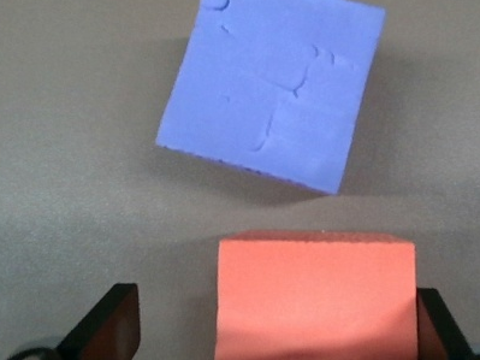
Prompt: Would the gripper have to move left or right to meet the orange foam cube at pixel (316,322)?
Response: Right.

